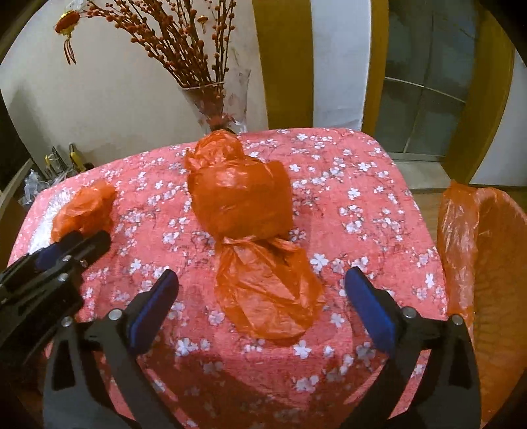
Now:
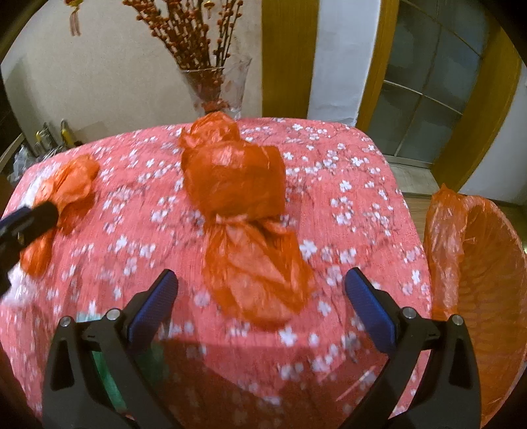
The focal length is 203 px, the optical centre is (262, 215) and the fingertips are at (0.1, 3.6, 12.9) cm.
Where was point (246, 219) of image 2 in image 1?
[254, 239]
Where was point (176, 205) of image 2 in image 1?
[186, 226]
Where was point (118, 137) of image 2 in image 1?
[126, 160]
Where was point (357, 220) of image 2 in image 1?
[368, 227]
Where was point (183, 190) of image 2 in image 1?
[192, 211]
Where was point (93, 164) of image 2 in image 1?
[103, 188]
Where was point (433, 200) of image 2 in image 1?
[444, 198]
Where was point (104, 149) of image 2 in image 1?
[113, 173]
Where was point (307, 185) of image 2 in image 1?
[315, 196]
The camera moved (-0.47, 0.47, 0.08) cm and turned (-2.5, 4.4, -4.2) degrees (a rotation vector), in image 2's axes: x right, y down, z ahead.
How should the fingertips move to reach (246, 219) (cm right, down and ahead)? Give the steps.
Match in image 1: (254, 239)
Lens distortion: small
With the camera's turn undone = (254, 239) rotated by (2.5, -4.4, 4.2) degrees = (237, 229)
Disparity in y = 229 − 219 = 10 px
Pixels from centre = 229 − 215 = 14 px
Depth = (focal length × move down − pixels from centre × move ahead) ÷ disparity = (203 × 0.47 − 14 × 0.08) ÷ 10 = (95.41 − 1.12) ÷ 10 = 94.29 ÷ 10 = 9.4 cm
Right of the camera = (x − centre x) × depth ÷ focal length = (246 − 262) × 9.4 ÷ 203 = -0.7 cm
Down from the camera = (y − centre y) × depth ÷ focal length = (219 − 215) × 9.4 ÷ 203 = 0.2 cm
Offset = (right, down, depth) − fingertips = (-0.7, 0.2, 9.4) − (0.1, 3.6, 12.9) = (-0.8, -3.4, -3.5) cm
Is that point where the fingertips would close? no
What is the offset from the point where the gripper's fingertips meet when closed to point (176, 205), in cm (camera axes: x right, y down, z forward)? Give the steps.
Match in image 1: (186, 226)
Lens distortion: small
With the camera's turn undone = (186, 226) rotated by (2.5, -4.4, 4.2) degrees = (167, 211)
Disparity in x = 167 − 176 = -9 px, too small to triangulate
Depth by eye ≈ 14.3 cm
Right of the camera ≈ -6.5 cm
Down from the camera ≈ -0.7 cm
Offset = (right, down, depth) − fingertips = (-6.5, -0.7, 14.3) − (0.1, 3.6, 12.9) = (-6.6, -4.3, 1.4) cm
Is that point where the fingertips would close? no
